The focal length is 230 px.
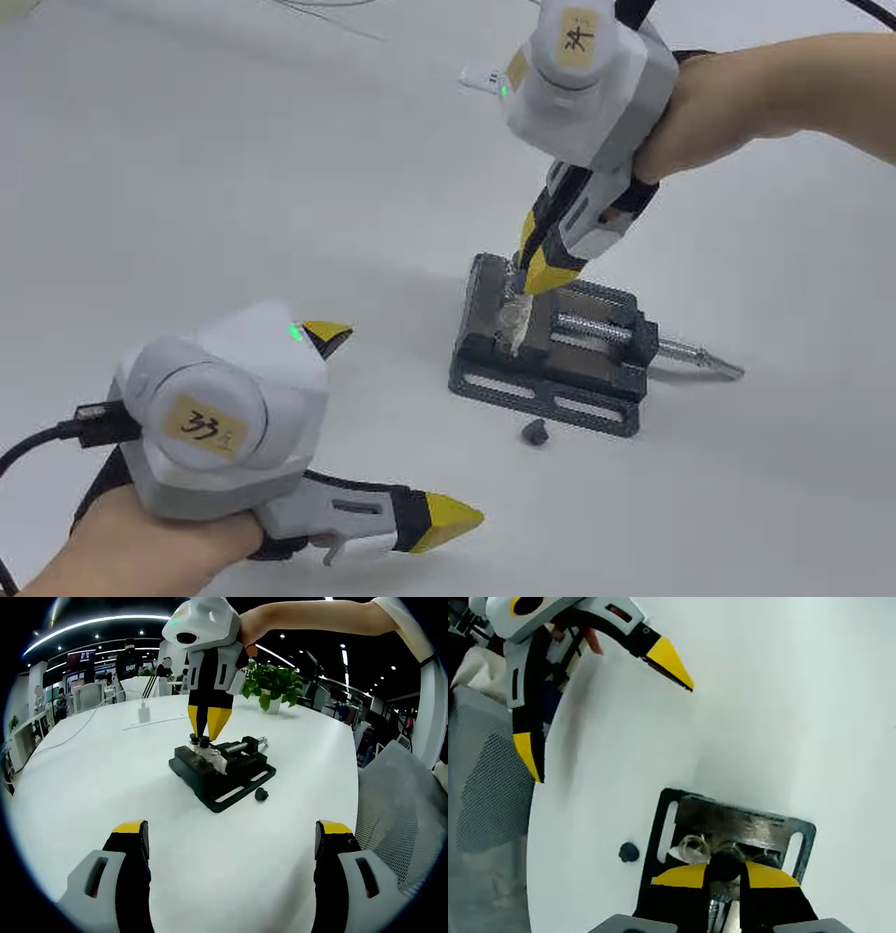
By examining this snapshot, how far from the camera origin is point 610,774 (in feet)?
0.745

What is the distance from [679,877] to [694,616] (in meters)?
0.269

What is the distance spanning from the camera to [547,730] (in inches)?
11.05

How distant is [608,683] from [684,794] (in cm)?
15.8

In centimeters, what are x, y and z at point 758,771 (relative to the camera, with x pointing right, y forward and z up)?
(7.2, 18.2, -0.5)

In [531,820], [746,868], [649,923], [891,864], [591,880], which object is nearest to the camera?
[649,923]

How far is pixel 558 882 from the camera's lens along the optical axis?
231mm

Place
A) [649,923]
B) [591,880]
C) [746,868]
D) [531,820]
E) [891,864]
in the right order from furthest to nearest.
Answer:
1. [531,820]
2. [591,880]
3. [891,864]
4. [746,868]
5. [649,923]

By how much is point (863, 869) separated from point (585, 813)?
0.279 metres

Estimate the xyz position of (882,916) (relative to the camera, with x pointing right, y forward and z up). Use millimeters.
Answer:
(195, 114, -161)

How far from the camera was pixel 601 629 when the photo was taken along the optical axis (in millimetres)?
158

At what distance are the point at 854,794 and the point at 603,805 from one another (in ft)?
0.781

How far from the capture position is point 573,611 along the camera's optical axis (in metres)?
0.144

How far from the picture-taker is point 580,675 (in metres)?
0.271

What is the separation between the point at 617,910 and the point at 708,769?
175 mm

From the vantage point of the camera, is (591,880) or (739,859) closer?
(739,859)

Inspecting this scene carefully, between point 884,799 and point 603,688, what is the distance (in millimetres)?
320

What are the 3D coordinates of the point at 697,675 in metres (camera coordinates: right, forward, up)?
(0.023, 0.217, 0.090)

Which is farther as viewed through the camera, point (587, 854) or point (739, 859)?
point (587, 854)

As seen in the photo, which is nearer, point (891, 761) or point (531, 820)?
point (891, 761)

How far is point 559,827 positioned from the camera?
24.0cm

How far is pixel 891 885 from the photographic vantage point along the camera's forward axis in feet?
0.390

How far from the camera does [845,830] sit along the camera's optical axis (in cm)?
14.9
